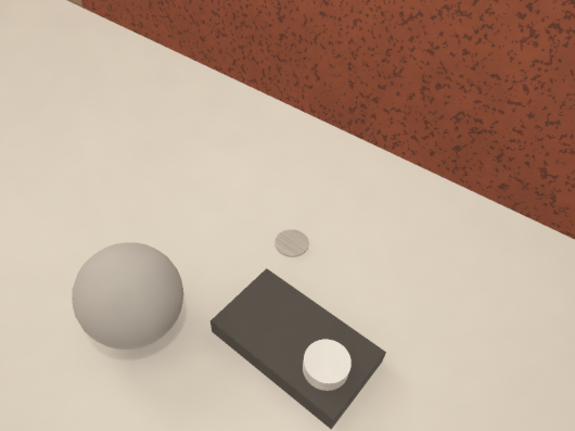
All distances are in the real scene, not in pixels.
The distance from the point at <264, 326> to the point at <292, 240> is 7.4 centimeters.
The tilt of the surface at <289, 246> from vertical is 90 degrees.
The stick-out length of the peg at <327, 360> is 0.9 centimeters.
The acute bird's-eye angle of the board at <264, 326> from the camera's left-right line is 39 degrees.
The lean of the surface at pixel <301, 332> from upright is 90 degrees.
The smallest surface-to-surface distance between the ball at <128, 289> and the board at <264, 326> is 1.7 centimeters.
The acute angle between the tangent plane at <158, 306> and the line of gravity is 27 degrees.
